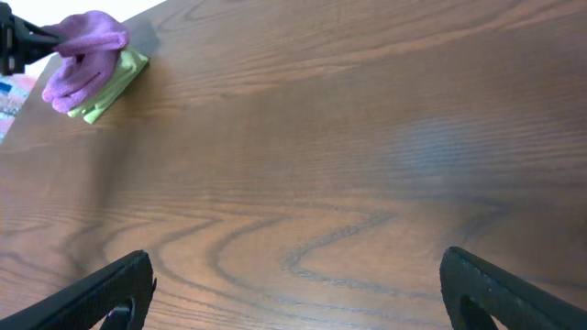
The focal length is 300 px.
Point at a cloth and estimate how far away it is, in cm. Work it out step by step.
Location: (131, 63)
Opposite edges: (83, 115), (138, 53)
Apparent size = √((138 − 83)² + (115 − 53)²) = 83 px
Real size ≈ 15.9 cm
Depth = focal length × real size ÷ apparent size = 300 × 15.9 ÷ 83 = 57.5 cm
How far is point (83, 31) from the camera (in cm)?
52.5
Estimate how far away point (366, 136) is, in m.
0.30
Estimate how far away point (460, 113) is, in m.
0.27
